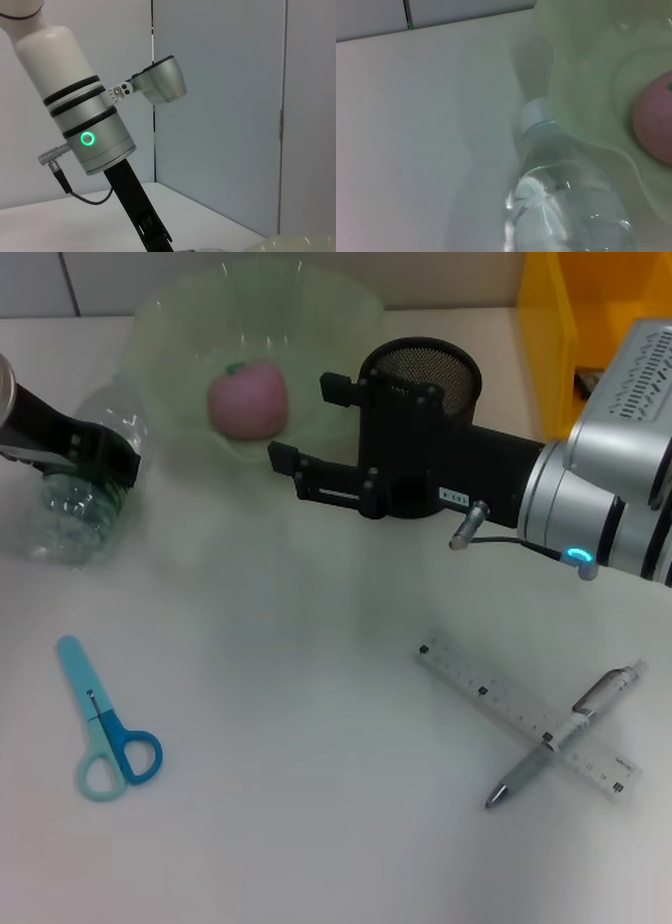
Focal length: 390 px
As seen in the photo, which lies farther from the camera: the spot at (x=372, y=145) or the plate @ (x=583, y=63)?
the plate @ (x=583, y=63)

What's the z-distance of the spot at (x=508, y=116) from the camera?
26.7 cm

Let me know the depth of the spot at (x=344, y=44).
28.2 cm

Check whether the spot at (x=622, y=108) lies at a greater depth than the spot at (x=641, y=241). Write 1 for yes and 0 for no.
1

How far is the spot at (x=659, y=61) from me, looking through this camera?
29.0 cm

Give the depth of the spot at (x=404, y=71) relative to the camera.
27.6 cm

